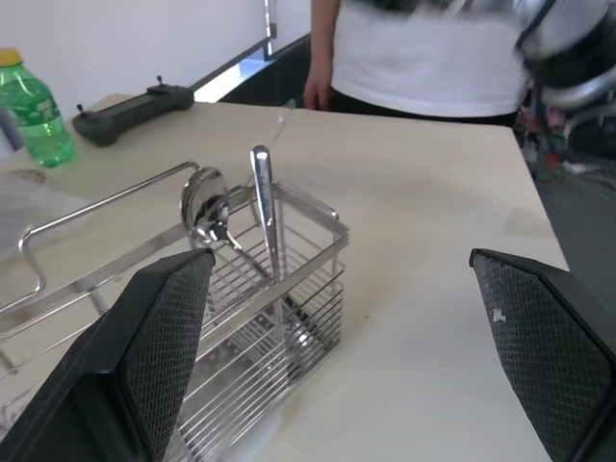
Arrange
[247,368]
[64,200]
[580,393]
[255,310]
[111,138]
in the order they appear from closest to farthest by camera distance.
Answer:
[580,393], [255,310], [247,368], [64,200], [111,138]

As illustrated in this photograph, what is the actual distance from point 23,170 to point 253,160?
19.10 inches

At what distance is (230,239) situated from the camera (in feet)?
0.811

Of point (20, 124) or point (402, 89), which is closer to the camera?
point (20, 124)

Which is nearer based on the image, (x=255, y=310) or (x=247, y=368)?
(x=255, y=310)

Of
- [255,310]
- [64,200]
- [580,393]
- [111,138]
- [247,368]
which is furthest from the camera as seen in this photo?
[111,138]

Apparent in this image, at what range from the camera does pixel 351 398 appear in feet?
0.943

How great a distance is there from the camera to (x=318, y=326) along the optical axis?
0.304 metres

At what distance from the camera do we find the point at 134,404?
0.061 meters

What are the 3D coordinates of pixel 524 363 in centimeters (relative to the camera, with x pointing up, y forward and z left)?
(-2.7, 7.9, -4.5)

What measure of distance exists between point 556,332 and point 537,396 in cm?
1.5

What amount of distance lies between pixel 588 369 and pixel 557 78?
273 mm

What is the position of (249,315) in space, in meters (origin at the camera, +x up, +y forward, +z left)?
(-0.043, 0.198, 0.031)

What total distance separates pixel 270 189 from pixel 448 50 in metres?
0.519

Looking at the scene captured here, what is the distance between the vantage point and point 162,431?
6.9 centimetres

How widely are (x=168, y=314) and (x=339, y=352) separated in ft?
0.862

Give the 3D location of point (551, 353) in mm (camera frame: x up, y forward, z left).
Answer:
(-22, 70, -45)

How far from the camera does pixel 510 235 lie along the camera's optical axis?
43.5 centimetres

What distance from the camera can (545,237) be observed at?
432 millimetres

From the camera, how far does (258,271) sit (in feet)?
0.937

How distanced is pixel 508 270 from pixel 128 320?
7.7 cm

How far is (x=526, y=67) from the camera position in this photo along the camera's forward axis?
0.282 metres

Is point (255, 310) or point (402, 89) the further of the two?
point (402, 89)
